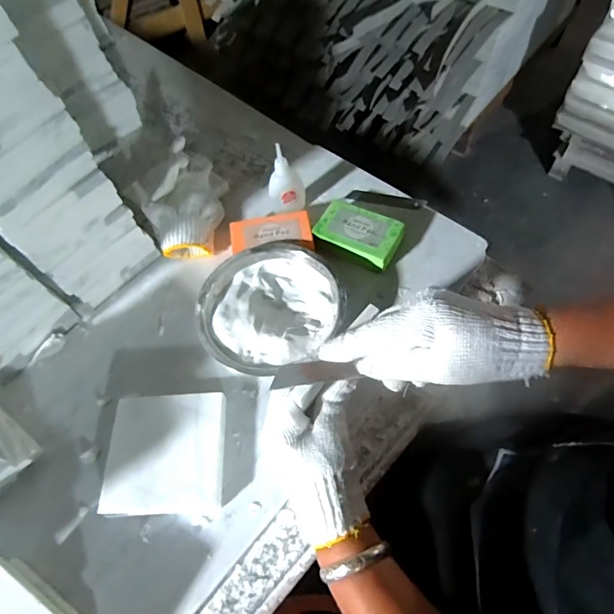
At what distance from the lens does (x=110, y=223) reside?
0.44 meters

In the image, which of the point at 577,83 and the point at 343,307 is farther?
the point at 577,83

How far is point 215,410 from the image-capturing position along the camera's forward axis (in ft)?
1.32

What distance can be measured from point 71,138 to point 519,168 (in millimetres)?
1686

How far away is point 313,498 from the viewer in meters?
0.32

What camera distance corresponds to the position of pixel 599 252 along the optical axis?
1429 millimetres

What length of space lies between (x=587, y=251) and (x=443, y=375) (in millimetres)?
1498

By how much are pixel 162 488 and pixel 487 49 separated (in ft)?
5.09

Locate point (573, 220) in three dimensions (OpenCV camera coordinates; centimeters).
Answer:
(98.4, -31.8, 149.1)

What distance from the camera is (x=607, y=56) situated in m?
1.18

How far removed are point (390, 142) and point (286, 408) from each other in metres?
1.45

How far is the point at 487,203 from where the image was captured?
5.233ft

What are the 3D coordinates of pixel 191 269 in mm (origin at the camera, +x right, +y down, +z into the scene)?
(-136, -44, 504)

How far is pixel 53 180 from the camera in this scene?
1.219ft

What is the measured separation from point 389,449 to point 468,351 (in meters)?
0.17

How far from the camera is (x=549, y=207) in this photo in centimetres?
153.9

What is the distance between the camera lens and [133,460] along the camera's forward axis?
38.5cm

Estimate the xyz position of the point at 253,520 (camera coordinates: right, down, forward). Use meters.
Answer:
(-0.046, 0.187, 0.373)

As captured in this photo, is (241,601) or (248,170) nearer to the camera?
(241,601)

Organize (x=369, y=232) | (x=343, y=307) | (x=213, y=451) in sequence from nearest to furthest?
(x=213, y=451) → (x=343, y=307) → (x=369, y=232)

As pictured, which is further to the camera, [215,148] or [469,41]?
[469,41]

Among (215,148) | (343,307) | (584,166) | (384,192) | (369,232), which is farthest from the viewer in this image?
(584,166)

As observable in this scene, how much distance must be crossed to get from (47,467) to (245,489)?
189mm
